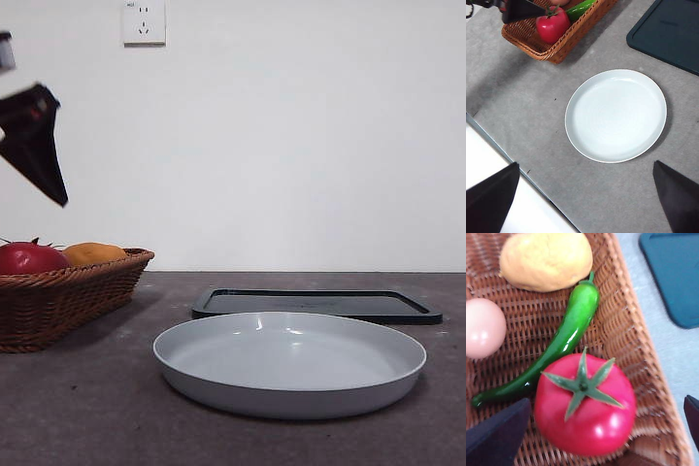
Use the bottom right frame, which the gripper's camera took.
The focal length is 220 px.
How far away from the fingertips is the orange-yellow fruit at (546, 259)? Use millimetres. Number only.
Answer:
151
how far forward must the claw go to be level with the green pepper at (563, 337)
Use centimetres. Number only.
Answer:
9.7
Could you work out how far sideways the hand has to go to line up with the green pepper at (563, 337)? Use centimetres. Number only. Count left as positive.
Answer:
+4.4
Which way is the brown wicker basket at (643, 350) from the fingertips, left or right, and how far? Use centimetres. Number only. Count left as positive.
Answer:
-3.1
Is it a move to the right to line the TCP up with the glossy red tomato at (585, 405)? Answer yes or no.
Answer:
no
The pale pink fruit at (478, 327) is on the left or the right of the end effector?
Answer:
left
